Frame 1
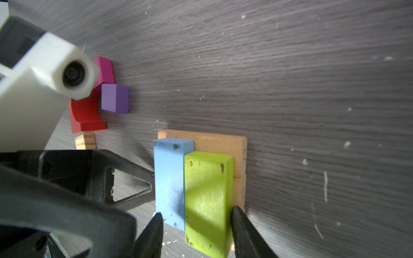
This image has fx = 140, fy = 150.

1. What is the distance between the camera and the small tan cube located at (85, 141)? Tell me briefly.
Somewhere near 20.4 cm.
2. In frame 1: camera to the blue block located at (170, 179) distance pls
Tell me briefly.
I'd estimate 10.5 cm.
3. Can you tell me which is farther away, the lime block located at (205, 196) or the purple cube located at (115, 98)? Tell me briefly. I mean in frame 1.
The purple cube lies farther out.
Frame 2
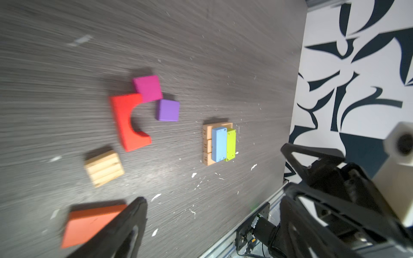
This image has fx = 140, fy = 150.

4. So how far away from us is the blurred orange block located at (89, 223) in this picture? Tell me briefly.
Its depth is about 16.5 cm.
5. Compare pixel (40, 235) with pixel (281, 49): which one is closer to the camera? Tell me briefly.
I'd say pixel (40, 235).
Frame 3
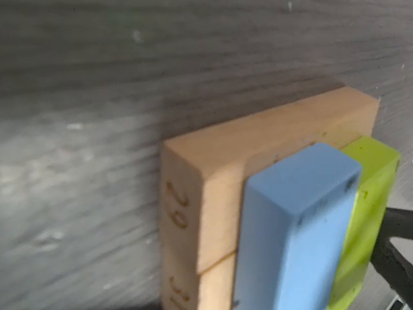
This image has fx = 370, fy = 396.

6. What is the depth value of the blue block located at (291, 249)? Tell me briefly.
Estimated at 8.0 cm.
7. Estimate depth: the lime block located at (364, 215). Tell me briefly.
10.6 cm or so.
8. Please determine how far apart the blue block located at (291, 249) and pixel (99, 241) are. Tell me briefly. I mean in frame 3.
That's roughly 3.8 cm.
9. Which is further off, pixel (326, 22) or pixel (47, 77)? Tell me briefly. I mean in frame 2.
Pixel (326, 22) is the more distant one.
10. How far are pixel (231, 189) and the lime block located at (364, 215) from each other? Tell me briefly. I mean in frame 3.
It comes to 5.0 cm.
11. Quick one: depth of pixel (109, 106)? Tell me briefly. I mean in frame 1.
16.2 cm, roughly.
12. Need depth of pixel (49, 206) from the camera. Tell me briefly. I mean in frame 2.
Its depth is about 15.2 cm.
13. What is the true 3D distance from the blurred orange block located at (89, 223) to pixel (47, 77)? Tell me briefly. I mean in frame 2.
About 15.2 cm apart.
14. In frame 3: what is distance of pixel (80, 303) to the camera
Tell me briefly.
About 8.8 cm.
